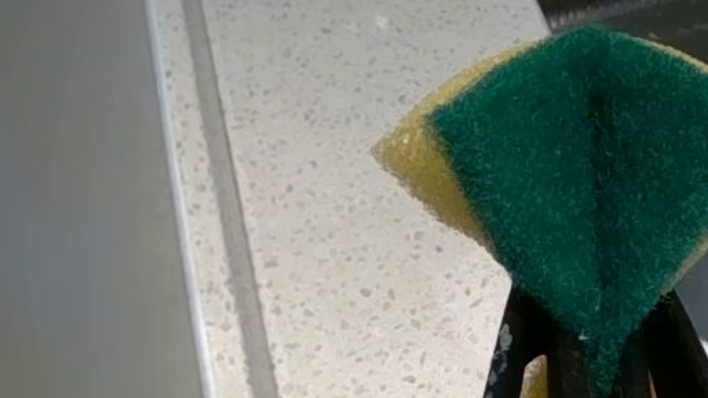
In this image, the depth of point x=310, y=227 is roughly 38.1 cm.
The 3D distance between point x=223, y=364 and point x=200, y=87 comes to 12.9 cm.
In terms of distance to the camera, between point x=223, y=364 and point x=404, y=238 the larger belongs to point x=404, y=238.
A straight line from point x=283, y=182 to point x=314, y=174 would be 1.4 cm long.
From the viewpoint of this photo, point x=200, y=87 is 38.8 cm away.
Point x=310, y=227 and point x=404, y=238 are 4.0 cm apart.
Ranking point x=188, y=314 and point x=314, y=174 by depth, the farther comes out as point x=314, y=174.
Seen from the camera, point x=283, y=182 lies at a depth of 39.8 cm.
